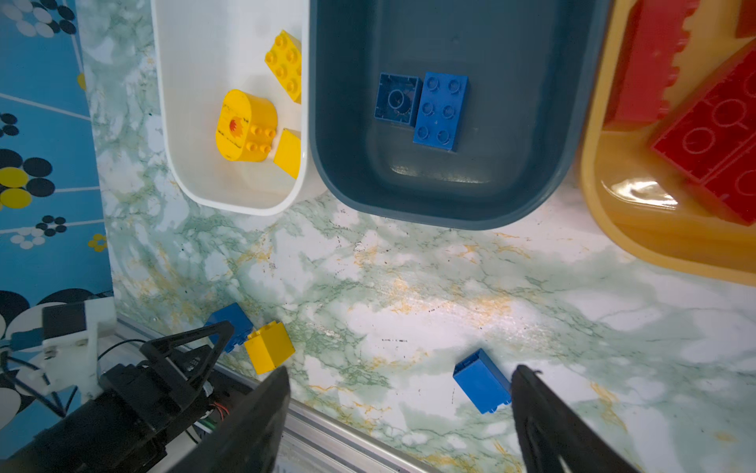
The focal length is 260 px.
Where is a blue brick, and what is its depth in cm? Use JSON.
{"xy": [478, 377], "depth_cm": 22.4}
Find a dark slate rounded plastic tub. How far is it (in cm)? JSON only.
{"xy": [523, 46], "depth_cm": 18.6}
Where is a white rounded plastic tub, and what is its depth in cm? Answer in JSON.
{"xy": [214, 38], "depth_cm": 26.6}
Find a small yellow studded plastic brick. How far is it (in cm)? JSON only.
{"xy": [284, 54], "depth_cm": 23.5}
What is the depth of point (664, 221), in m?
0.172
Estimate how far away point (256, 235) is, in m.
0.314
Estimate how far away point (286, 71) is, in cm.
23.6
